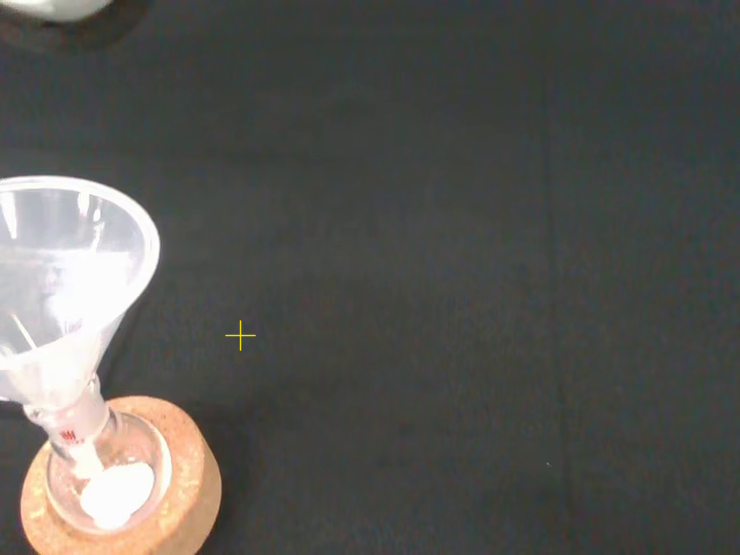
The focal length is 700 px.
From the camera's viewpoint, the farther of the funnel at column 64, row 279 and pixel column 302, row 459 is pixel column 302, row 459.
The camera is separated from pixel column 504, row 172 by 452 mm.
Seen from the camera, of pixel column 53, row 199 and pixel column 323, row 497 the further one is pixel column 323, row 497.
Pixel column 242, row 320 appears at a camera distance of 387 mm.
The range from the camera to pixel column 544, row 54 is 533 mm.
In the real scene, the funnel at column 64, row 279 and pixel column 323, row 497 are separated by 152 mm, point to point.
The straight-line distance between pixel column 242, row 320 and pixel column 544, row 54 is 313 mm.
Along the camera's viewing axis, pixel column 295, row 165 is 467 mm out.
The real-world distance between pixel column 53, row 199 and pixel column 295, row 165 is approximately 247 mm.
